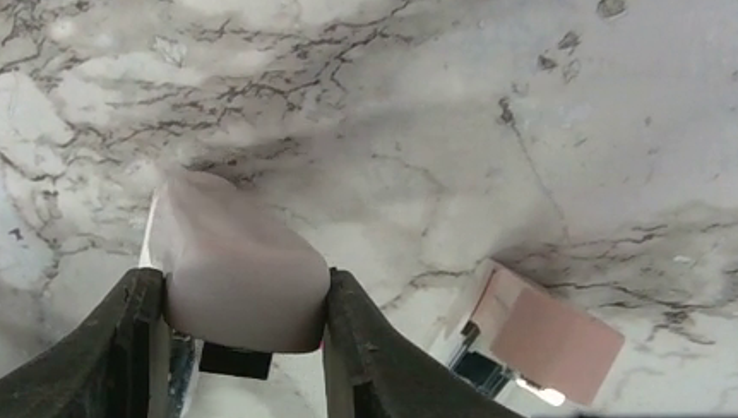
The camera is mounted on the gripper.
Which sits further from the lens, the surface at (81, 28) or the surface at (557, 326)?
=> surface at (81, 28)
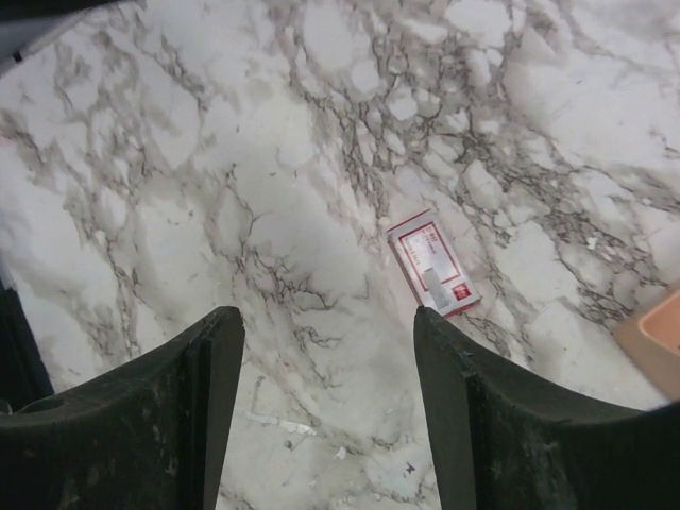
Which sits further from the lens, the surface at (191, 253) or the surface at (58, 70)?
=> surface at (58, 70)
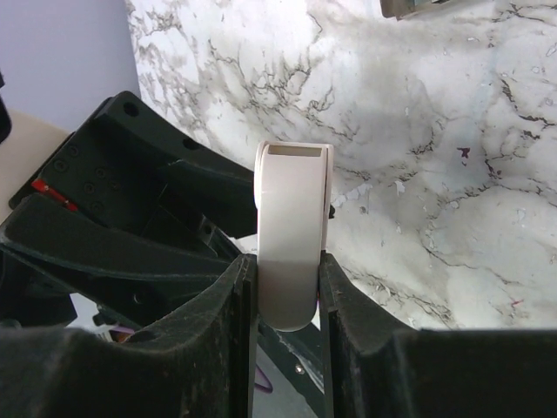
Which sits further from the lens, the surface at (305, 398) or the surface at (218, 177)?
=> surface at (305, 398)
